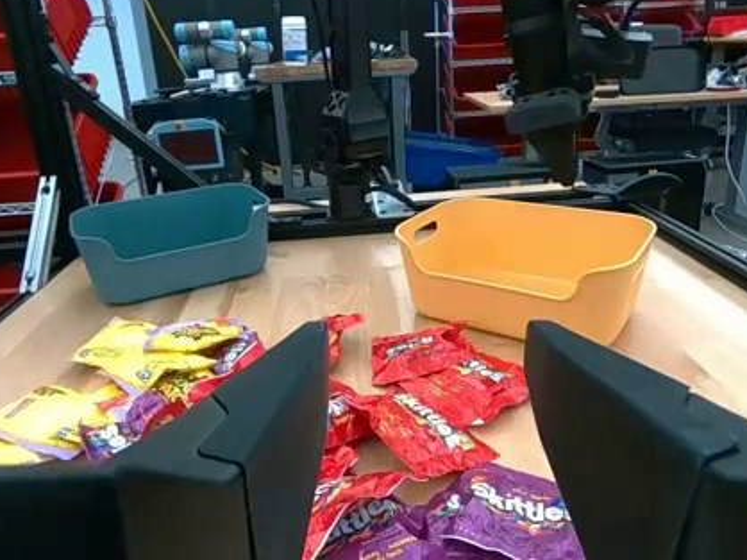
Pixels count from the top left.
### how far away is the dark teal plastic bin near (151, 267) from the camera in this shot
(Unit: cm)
58.7cm

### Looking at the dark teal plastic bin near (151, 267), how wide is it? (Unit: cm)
18.2cm

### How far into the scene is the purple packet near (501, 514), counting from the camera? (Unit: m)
0.286m

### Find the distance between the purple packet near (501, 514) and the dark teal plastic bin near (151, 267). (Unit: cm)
43.2cm

